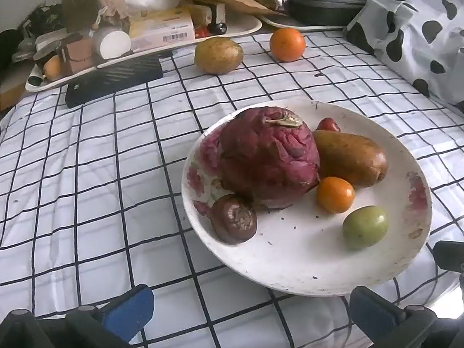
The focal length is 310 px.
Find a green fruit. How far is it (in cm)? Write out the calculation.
Location: (365, 227)
Endpoints: (358, 208), (372, 245)
Span in the image = √((372 − 358)² + (245 − 208)²) = 40 px
True span ≈ 2.9 cm
Distance = focal length × true span / span in the image = 310 × 2.9 / 40 = 22.5 cm
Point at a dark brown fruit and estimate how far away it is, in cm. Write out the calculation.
Location: (235, 218)
Endpoints: (225, 195), (241, 242)
Span in the image = √((241 − 225)² + (242 − 195)²) = 50 px
True span ≈ 3.5 cm
Distance = focal length × true span / span in the image = 310 × 3.5 / 50 = 21.7 cm
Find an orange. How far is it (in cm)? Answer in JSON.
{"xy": [288, 44], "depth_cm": 37.8}
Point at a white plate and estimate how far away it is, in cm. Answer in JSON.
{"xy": [387, 269], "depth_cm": 19.7}
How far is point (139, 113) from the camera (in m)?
0.34
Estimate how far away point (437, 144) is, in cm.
30.6
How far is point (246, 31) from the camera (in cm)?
44.8
